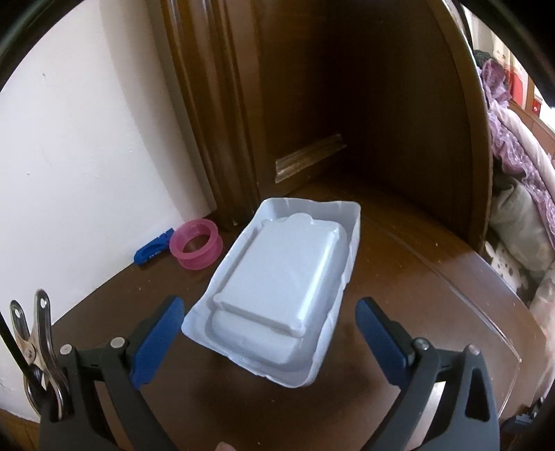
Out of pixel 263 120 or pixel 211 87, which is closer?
pixel 211 87

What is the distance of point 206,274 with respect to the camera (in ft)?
0.529

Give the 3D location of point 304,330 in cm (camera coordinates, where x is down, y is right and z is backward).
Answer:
(4.6, 1.8, -9.7)

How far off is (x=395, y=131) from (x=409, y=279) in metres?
0.142

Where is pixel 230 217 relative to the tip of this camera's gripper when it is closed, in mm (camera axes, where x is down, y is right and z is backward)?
(-52, -32, -50)

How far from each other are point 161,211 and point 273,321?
0.444 feet

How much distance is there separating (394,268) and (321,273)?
7.4cm

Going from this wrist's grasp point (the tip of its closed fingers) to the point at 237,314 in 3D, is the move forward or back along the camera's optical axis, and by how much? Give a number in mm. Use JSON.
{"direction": "back", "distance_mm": 22}

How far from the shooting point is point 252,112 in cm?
13.1

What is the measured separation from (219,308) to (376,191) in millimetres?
190

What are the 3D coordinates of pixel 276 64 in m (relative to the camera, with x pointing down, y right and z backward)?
(-0.132, 0.006, -0.123)

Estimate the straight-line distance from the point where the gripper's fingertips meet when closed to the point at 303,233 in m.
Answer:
0.044

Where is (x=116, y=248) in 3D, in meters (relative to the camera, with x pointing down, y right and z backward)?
(0.010, -0.138, -0.157)

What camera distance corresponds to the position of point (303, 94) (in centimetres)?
15.9

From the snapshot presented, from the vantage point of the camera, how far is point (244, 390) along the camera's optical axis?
102 millimetres

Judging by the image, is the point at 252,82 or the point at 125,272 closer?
the point at 252,82

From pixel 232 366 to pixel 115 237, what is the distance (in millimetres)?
142

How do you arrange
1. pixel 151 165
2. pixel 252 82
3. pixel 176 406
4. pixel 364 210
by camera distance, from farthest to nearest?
pixel 364 210, pixel 151 165, pixel 252 82, pixel 176 406

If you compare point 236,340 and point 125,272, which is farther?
point 125,272

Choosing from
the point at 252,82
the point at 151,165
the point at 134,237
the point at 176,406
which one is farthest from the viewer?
the point at 134,237

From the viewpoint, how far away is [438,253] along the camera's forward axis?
0.470ft

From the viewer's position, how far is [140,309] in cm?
14.4

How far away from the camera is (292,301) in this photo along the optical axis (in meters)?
0.106

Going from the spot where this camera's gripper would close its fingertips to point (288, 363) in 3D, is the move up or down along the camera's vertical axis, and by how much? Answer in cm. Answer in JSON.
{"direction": "down", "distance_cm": 2.7}

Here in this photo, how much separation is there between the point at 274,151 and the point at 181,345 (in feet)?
0.564

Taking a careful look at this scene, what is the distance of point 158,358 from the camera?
0.074 m

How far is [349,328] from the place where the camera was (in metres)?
0.120
